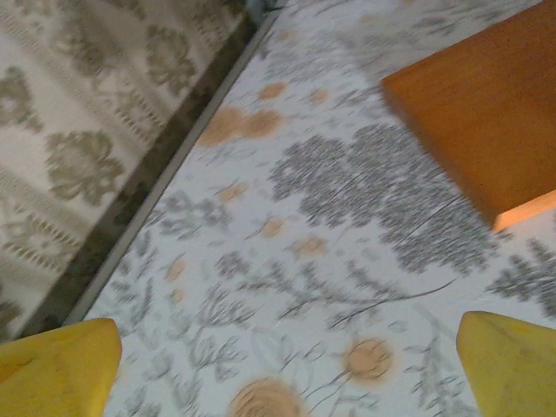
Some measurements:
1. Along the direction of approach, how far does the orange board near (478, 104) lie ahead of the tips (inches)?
Approximately 4.9 in
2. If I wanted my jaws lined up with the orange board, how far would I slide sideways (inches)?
Right by 4.3 in
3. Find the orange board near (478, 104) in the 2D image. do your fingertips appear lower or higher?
Lower
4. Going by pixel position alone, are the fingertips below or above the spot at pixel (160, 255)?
Below
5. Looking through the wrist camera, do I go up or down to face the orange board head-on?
Up
